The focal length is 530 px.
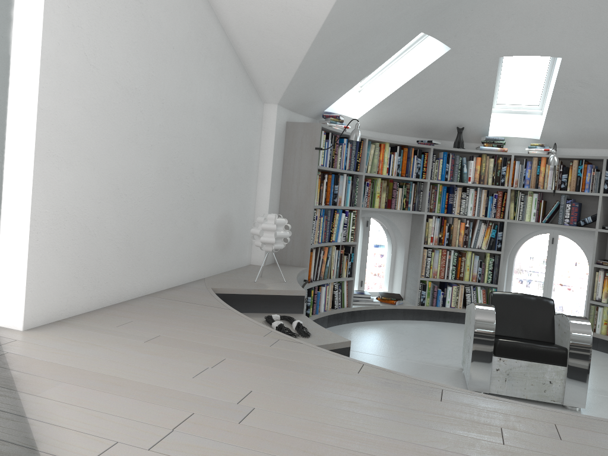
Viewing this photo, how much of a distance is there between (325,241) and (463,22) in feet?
8.02

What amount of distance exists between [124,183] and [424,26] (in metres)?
3.03

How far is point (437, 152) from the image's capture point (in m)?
6.44

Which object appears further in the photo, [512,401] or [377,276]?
[377,276]

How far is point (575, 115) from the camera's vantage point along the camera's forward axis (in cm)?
566

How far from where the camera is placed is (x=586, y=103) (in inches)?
215

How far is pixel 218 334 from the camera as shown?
8.45 ft

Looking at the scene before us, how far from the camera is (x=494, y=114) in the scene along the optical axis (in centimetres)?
630

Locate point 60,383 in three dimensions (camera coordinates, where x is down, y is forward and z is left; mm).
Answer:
(595, 1832, 848)

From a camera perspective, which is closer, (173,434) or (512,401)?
(173,434)

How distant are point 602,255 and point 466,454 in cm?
504

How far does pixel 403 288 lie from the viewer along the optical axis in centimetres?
651

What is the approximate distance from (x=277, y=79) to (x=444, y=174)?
2675mm

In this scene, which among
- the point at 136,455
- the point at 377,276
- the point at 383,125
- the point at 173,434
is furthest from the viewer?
the point at 377,276

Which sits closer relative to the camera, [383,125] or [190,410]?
[190,410]

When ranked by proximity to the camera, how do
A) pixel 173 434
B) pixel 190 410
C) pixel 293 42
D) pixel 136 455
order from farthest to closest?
pixel 293 42 > pixel 190 410 > pixel 173 434 > pixel 136 455

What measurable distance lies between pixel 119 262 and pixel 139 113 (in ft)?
2.81

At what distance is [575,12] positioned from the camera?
15.3 feet

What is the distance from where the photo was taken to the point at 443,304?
627 cm

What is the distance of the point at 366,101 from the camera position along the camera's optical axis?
5.80 metres

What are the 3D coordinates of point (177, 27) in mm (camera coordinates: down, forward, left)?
(-1166, 3312, 794)

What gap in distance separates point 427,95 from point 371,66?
3.50ft

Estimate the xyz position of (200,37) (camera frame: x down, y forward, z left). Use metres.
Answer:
(-1.20, 3.60, 0.70)
